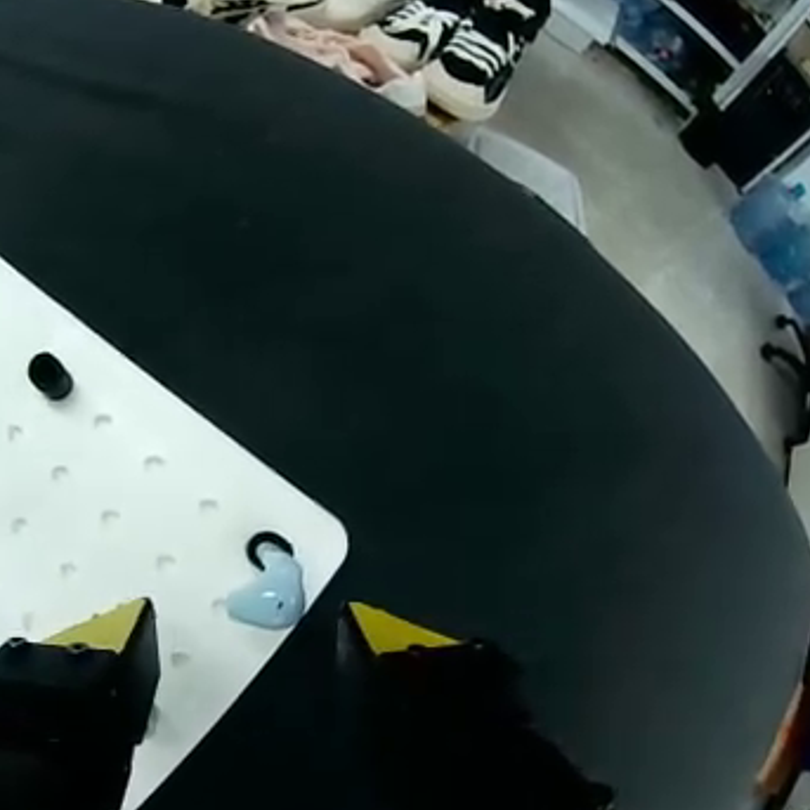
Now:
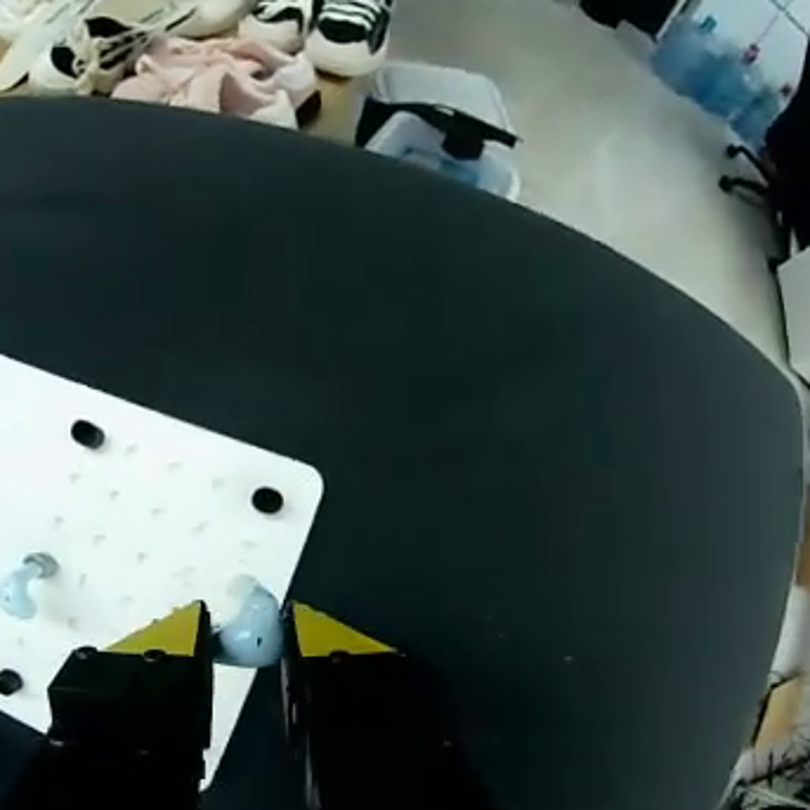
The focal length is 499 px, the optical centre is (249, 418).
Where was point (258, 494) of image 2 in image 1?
[259, 540]
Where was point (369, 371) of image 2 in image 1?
[441, 419]
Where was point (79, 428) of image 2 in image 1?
[40, 364]
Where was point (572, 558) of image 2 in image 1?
[589, 708]
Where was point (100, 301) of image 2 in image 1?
[129, 218]
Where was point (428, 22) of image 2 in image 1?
[531, 105]
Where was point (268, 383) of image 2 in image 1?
[311, 391]
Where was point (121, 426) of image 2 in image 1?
[99, 381]
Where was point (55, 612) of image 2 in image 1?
out of view
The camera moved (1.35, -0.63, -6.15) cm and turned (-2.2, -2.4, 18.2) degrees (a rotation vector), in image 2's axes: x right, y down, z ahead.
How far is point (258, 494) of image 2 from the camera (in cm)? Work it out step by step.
In image 1: (259, 540)
Lens distortion: small
With the camera's turn undone = (259, 540) rotated by (2.2, 2.4, -18.2) degrees = (314, 508)
Shift in x = 314 − 258 = 56 px
Pixels from centre = 314 − 249 = 65 px
Depth = (focal length × move right − pixels from centre × move ahead) ÷ shift = (499 × 1.35 − 65 × (-6.15)) ÷ 56 = (673.65 − (-399.75)) ÷ 56 = 1073.4 ÷ 56 = 19.2 cm
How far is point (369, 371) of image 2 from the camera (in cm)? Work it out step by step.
In image 1: (441, 419)
Lens distortion: too large to triangulate
Depth by eye ≈ 21.8 cm
